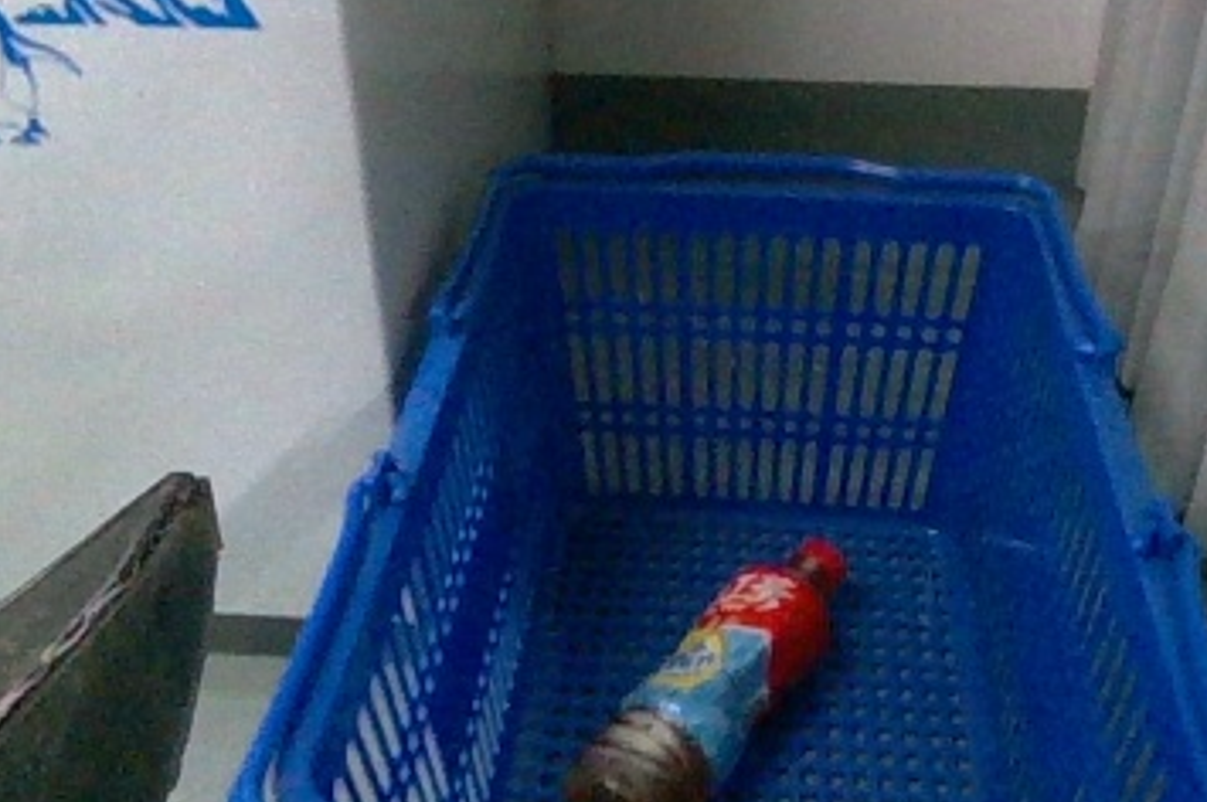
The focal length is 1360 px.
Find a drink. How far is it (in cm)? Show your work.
Location: (644, 783)
Edge pixels: (670, 659), (753, 724)
Apparent size = √((753 - 670)² + (724 - 659)²) = 105 px
Real size ≈ 5.4 cm
Distance from the camera = focal length · real size / apparent size = 1360 · 5.4 / 105 = 69.9 cm
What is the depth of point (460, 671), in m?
0.65
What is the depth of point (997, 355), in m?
0.75
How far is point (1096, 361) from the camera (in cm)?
59.5
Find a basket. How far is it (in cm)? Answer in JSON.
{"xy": [698, 361], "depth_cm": 82.9}
